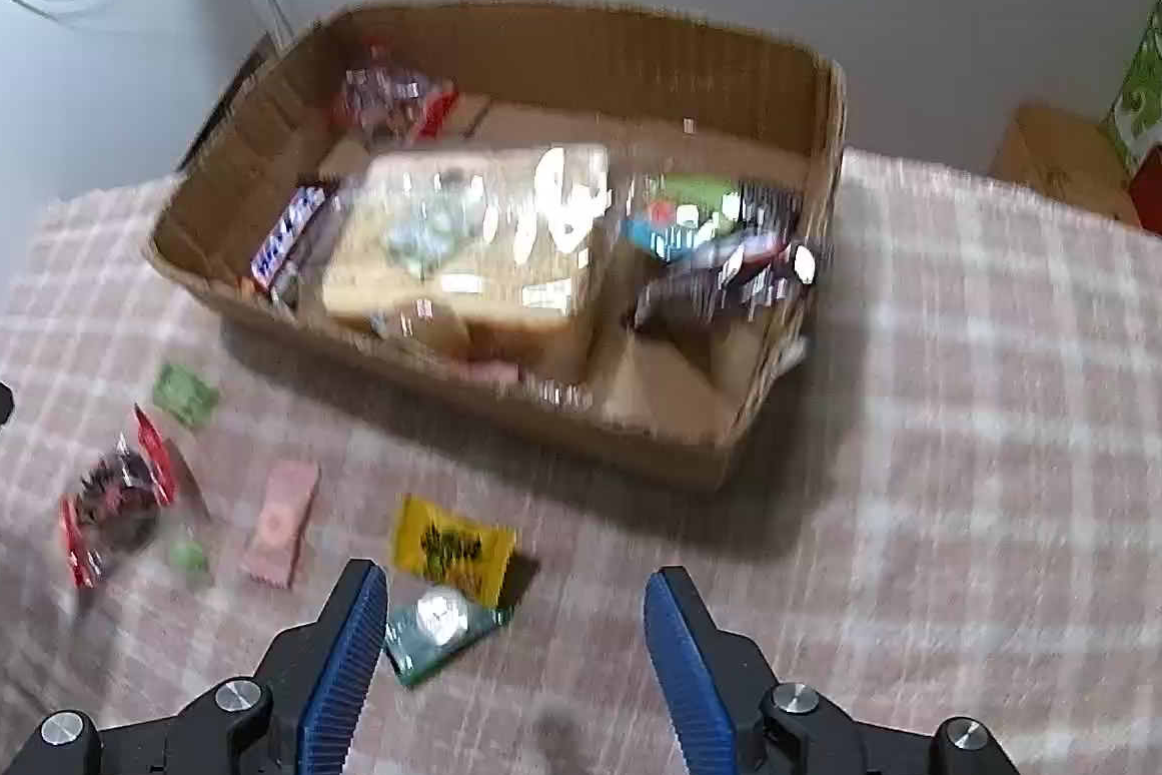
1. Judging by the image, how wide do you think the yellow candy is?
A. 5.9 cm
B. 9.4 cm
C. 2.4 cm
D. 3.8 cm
C
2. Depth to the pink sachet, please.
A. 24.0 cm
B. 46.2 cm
A
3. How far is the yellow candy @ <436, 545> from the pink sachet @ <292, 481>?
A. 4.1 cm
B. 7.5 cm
B
